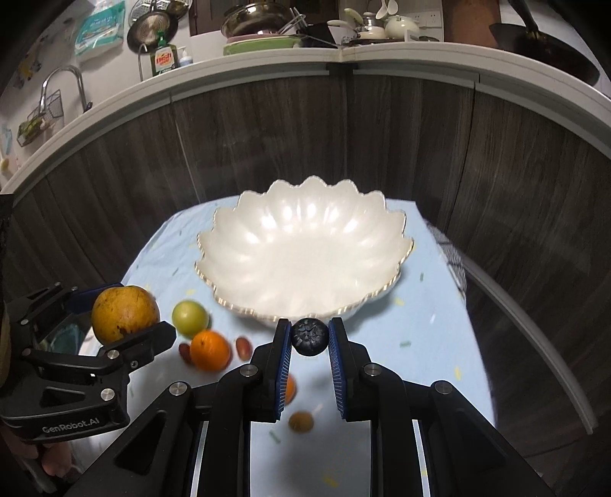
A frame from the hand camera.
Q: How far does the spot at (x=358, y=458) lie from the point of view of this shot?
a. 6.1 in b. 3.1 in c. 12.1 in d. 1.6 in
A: a.
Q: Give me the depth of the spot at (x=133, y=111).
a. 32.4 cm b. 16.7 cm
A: a.
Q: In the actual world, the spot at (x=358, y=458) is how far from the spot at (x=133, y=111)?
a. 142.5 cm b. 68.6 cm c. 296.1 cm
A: b.
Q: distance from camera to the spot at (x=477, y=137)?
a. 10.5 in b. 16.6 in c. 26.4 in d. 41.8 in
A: a.
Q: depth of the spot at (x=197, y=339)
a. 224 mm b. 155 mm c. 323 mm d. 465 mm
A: a.
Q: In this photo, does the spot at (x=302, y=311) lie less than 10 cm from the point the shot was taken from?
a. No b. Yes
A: a.
